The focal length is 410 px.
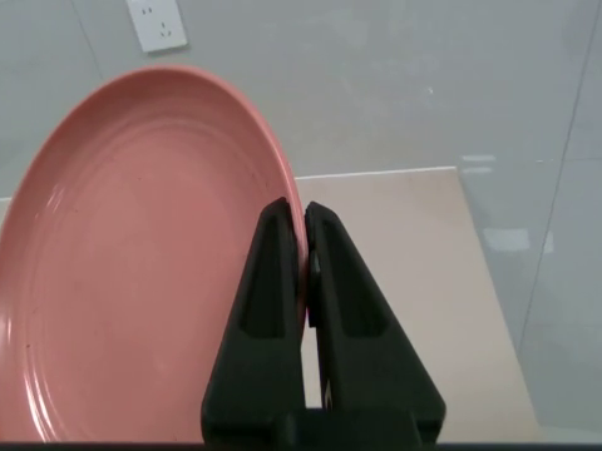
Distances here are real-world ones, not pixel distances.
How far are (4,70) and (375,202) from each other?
74.7 centimetres

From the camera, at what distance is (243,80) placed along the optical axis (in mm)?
680

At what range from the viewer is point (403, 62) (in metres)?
0.63

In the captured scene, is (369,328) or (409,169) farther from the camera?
(409,169)

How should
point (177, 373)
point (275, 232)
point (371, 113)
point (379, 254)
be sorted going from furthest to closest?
point (371, 113) > point (379, 254) > point (177, 373) > point (275, 232)

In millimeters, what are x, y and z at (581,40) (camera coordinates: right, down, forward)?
(379, -252, 581)

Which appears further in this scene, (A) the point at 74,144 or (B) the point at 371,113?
(B) the point at 371,113

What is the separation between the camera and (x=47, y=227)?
0.17 meters

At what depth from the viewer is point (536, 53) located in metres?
0.60

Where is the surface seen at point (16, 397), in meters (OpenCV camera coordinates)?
(-0.122, 0.074, 0.164)

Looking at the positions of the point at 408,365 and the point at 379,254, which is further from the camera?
the point at 379,254

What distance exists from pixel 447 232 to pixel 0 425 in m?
0.52

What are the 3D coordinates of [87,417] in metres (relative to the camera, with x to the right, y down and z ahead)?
(-0.087, 0.079, 0.159)

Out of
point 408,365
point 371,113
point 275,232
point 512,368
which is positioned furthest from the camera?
point 371,113

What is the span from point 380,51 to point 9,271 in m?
0.59

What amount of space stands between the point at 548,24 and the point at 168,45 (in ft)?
1.85

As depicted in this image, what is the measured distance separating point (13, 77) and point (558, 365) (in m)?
1.32

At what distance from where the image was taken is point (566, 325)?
2.948 feet

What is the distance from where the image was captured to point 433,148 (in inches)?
27.85

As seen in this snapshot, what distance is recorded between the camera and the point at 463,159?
0.71 m

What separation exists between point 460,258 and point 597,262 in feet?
1.47

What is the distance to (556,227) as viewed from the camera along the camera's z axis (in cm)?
76.5

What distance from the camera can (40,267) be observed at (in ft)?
0.57
